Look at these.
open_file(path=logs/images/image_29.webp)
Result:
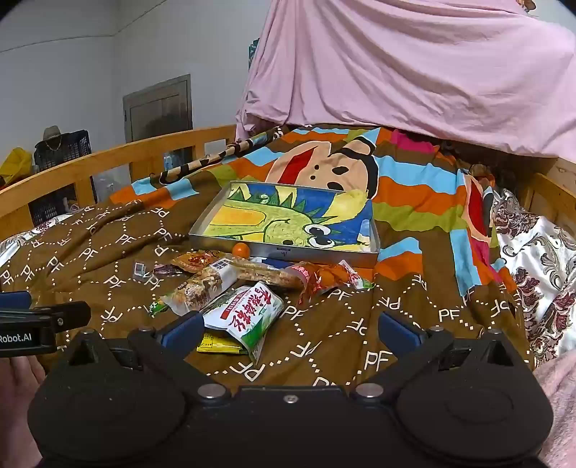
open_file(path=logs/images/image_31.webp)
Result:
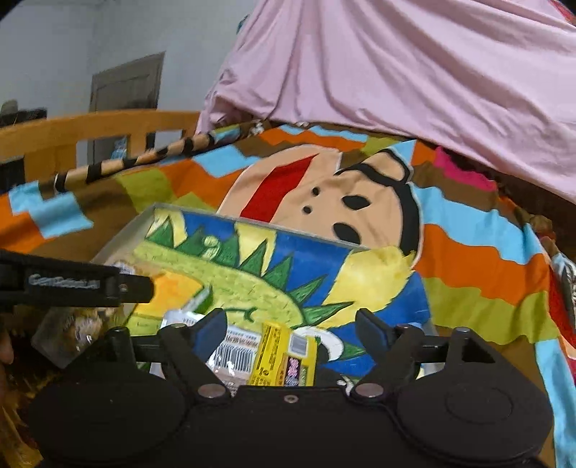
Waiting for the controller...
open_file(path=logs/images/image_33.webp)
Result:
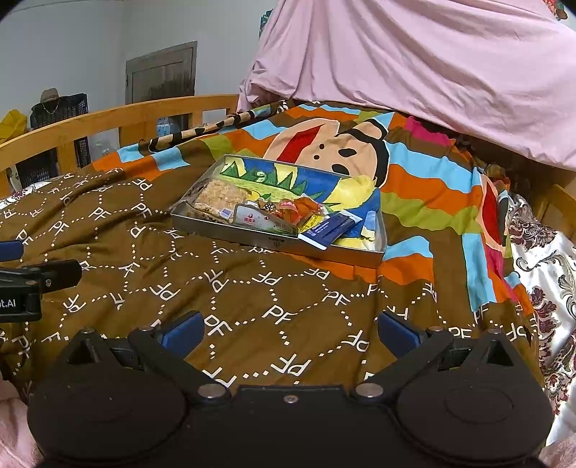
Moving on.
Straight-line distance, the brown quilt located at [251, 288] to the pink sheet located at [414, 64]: thirty-three inches.
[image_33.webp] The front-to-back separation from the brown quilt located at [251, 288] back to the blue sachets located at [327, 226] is four inches.
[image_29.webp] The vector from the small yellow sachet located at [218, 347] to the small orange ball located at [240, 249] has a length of eight inches.
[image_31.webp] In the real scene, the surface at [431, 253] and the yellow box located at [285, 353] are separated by ten inches, point to point.
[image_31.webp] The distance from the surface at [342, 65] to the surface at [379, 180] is seventeen inches.
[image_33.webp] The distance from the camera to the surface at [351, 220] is nineteen inches.
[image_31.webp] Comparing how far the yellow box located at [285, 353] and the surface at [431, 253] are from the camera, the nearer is the yellow box located at [285, 353].
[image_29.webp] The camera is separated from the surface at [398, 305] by fourteen inches.
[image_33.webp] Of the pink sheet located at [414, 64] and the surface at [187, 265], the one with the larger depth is the pink sheet located at [414, 64].
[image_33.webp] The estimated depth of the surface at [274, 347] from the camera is eleven inches.
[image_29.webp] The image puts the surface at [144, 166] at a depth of twenty-eight inches.
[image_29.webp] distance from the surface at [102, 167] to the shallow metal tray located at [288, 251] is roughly twenty-two inches
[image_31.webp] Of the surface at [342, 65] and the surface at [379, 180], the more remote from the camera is the surface at [342, 65].
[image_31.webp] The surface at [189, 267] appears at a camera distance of twelve inches.
